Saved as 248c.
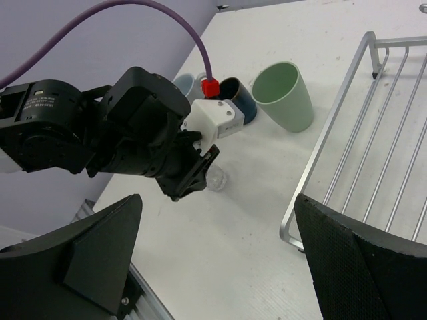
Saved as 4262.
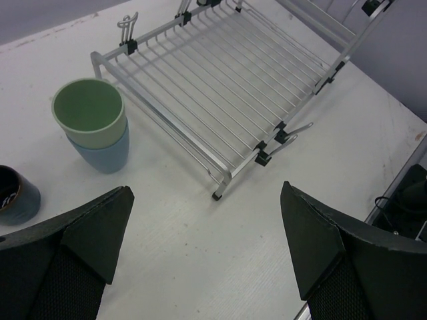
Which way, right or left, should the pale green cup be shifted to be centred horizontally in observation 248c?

left

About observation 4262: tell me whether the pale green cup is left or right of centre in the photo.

left

